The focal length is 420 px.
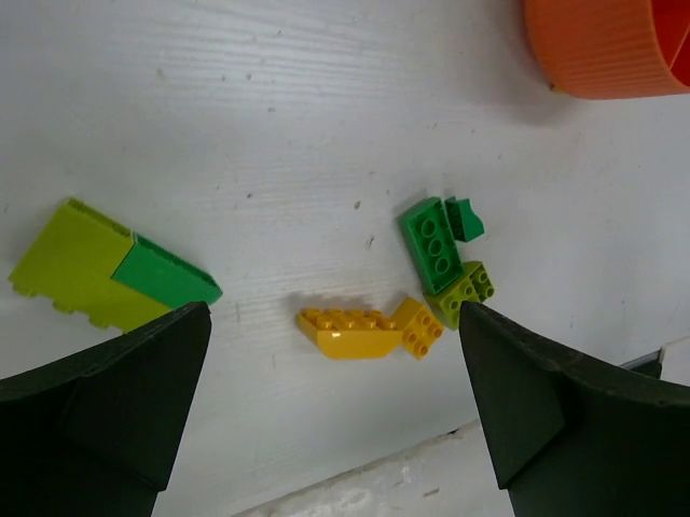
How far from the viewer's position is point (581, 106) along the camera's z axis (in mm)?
352

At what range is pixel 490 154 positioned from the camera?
31.6 cm

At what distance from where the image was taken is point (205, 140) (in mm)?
218

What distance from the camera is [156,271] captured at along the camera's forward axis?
0.193m

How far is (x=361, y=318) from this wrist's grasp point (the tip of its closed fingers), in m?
0.131

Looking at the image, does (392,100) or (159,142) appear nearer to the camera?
(159,142)

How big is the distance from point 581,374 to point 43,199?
22.1 centimetres

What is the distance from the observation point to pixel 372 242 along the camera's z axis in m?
0.284

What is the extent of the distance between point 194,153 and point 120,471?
0.538ft

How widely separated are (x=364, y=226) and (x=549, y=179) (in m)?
0.183

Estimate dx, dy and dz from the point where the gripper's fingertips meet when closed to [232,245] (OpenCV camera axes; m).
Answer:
(-0.060, -0.027, 0.089)

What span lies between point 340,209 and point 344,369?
0.114 metres

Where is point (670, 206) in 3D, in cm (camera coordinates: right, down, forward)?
(35.7, -6.5, 46.3)

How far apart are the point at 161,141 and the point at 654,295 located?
0.550 m

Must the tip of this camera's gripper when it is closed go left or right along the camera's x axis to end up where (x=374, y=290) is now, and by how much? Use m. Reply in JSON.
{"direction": "right", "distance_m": 0.024}

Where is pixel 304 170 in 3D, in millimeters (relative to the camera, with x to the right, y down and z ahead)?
(-26, -55, 249)

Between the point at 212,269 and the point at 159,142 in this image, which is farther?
the point at 212,269

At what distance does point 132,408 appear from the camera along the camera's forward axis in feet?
0.326

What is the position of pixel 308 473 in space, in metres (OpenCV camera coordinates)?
(-0.029, 0.152, 0.306)

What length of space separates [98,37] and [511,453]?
0.228 m

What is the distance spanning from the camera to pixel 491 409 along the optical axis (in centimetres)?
11.9

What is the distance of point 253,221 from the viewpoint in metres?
0.241

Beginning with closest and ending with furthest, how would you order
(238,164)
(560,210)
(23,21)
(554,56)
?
(23,21) < (238,164) < (554,56) < (560,210)

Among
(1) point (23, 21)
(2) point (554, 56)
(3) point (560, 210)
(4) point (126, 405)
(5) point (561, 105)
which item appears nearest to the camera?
(4) point (126, 405)

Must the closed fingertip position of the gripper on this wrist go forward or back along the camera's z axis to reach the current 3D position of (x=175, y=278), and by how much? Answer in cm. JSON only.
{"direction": "forward", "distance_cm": 4.9}

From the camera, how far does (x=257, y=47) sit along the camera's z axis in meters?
0.219
